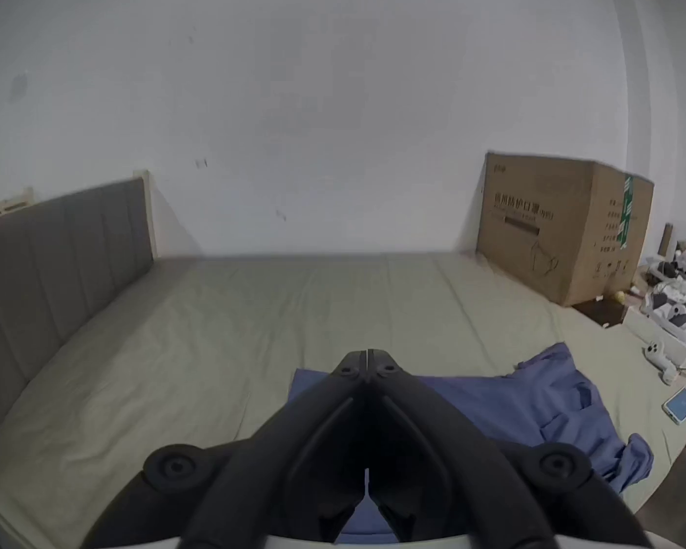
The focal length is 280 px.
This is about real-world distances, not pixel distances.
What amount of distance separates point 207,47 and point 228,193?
0.635m

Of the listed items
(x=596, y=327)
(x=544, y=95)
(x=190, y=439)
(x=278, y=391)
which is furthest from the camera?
(x=544, y=95)

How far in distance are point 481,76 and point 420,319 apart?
1.124 m

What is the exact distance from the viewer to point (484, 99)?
988mm

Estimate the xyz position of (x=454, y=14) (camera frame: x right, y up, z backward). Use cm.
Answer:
(49.0, 116.9, -80.3)

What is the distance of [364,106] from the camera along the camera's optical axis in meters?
0.968

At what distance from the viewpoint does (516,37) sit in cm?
84.4

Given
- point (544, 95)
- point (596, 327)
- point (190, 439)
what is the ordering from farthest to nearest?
point (544, 95) > point (596, 327) > point (190, 439)

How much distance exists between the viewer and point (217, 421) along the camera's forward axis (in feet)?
1.339

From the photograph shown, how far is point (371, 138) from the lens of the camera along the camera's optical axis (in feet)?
3.363

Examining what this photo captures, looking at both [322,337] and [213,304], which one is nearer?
[322,337]

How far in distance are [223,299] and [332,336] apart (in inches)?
14.38

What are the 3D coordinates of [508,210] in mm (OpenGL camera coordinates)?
(698, 256, -1015)

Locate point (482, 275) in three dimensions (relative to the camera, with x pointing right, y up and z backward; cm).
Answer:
(53.8, -1.5, -98.6)

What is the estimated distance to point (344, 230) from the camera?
1.165 m

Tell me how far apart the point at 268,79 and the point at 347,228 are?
70.1 cm

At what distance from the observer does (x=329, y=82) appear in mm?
914

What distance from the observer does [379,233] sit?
1190 millimetres

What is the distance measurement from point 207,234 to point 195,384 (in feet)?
2.559

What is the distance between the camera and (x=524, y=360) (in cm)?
53.7

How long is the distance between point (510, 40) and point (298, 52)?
1048 millimetres

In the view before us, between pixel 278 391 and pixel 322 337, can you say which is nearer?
pixel 278 391

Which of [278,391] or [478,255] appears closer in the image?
[278,391]
